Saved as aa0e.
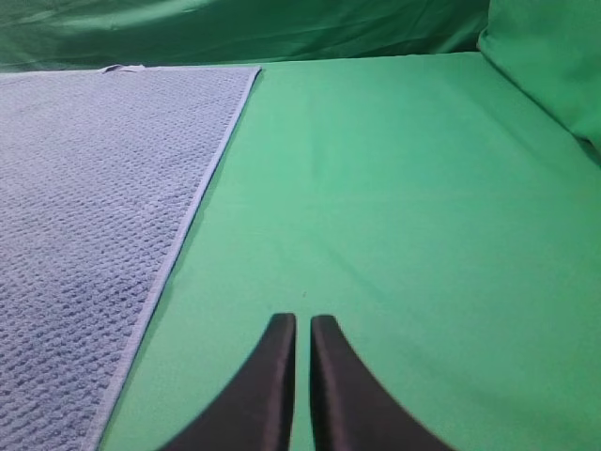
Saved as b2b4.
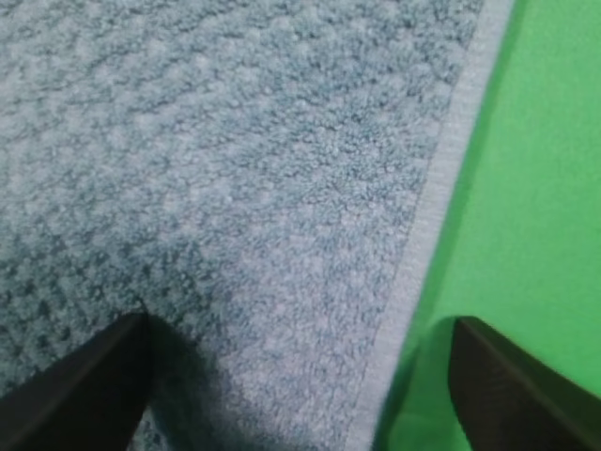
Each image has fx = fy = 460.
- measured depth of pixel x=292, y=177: 11.8cm
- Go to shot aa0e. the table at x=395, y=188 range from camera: 39.8cm
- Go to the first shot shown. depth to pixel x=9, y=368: 27.1cm
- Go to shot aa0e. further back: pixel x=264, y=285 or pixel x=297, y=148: pixel x=297, y=148
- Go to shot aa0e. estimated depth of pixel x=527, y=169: 40.7cm
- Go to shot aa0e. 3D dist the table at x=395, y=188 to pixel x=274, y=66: 34.3cm
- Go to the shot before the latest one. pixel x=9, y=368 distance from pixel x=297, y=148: 29.9cm
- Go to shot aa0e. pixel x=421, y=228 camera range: 35.3cm
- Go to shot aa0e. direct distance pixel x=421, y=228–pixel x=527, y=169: 12.9cm
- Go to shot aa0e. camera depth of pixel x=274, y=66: 65.9cm
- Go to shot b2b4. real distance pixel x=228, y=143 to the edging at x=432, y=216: 5.5cm
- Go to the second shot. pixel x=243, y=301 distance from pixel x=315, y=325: 2.0cm
